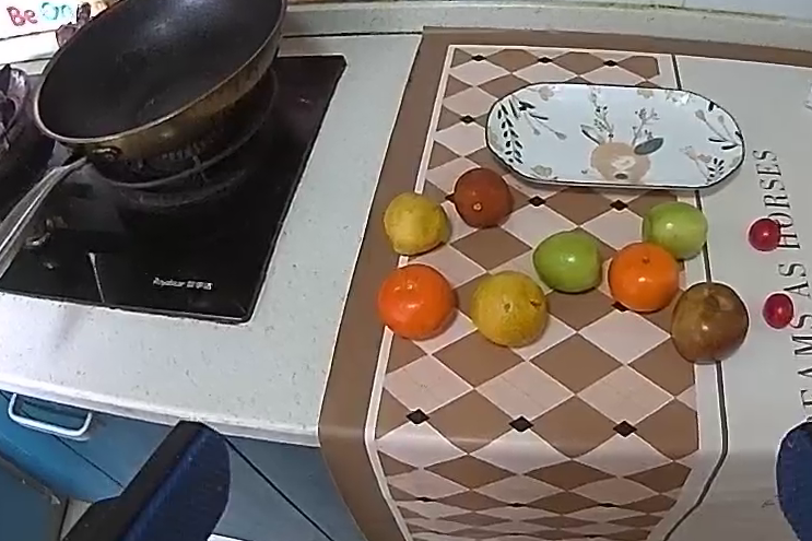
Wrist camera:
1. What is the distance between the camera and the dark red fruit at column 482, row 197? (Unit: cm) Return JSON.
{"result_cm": 62.5}
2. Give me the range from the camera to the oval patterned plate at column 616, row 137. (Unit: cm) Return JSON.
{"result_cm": 72.7}
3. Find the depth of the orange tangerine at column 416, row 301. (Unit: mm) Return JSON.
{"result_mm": 558}
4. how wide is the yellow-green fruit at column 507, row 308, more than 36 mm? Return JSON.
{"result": true}
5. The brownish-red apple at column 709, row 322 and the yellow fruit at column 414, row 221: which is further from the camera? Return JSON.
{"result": "yellow fruit"}
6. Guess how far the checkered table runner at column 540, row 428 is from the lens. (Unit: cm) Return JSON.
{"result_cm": 52.3}
